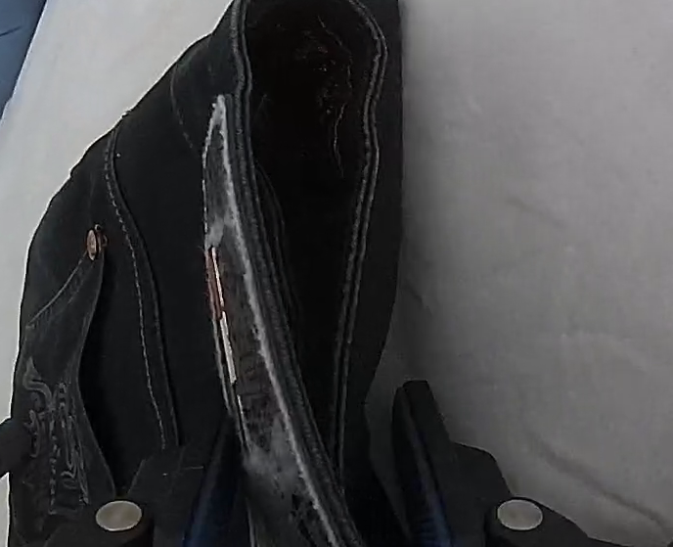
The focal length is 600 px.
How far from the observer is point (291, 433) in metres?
0.094

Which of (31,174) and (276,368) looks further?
(31,174)

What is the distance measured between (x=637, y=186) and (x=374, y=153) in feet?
0.186

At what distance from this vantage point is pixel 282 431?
0.312 feet

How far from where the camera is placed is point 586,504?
0.097 metres

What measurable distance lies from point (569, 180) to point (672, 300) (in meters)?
0.034

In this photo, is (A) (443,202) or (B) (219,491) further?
(A) (443,202)

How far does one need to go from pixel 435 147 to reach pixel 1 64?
89.3 centimetres

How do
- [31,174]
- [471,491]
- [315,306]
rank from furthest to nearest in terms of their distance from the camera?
[31,174], [315,306], [471,491]

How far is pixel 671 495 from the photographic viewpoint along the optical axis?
86 millimetres

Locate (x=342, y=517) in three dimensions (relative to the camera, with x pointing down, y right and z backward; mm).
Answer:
(39, 1, -92)

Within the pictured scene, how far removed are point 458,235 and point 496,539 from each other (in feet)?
0.248

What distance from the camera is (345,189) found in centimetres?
12.9

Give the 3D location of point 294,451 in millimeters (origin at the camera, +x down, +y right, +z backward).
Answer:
(29, -7, -94)

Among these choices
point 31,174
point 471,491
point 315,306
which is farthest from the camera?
point 31,174

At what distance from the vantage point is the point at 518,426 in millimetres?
113

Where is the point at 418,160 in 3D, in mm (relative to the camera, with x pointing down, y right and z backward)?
(-28, 21, -150)

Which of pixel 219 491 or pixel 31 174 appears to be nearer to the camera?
pixel 219 491

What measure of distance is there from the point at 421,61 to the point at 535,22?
0.121 ft

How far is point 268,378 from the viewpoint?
0.316ft

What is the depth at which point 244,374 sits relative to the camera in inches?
3.94

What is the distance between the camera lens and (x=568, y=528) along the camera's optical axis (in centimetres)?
7.4

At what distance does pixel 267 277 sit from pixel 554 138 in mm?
67
